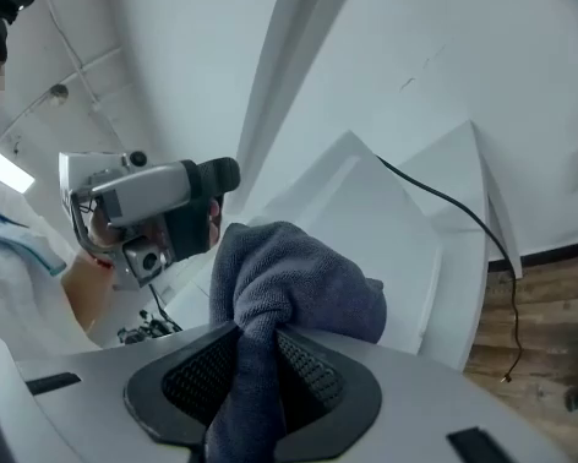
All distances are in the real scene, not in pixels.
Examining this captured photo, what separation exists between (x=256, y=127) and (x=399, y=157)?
859mm

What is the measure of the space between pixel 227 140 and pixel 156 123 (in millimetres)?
1310

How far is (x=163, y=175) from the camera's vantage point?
0.09m

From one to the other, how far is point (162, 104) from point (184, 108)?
1.359 ft

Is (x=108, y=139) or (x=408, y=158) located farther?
(x=108, y=139)

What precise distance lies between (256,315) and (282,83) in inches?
40.81

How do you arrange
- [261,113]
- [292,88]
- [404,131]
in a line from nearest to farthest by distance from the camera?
[404,131] → [292,88] → [261,113]

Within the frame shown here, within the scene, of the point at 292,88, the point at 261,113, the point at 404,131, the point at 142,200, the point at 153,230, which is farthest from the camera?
the point at 261,113

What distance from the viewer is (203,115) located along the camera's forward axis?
1.08 meters

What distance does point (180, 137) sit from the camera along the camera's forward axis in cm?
153.4

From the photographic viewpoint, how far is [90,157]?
101mm

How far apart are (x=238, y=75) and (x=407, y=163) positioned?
2.802 ft

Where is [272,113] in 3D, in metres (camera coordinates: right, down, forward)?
(-0.075, -0.683, 0.961)

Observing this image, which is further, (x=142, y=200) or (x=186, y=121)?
(x=186, y=121)

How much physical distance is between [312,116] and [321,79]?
19.6 cm

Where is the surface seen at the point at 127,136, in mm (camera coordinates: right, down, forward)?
(-2057, -1285, 1697)

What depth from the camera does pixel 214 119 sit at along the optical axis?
41.19 inches

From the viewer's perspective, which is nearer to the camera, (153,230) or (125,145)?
(153,230)

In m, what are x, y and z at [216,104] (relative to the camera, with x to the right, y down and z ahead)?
(-0.414, -0.778, 0.931)

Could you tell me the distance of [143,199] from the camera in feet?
0.29

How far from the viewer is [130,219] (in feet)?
0.29

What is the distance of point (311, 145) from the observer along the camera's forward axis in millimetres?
985

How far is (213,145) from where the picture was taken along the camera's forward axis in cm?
130.1
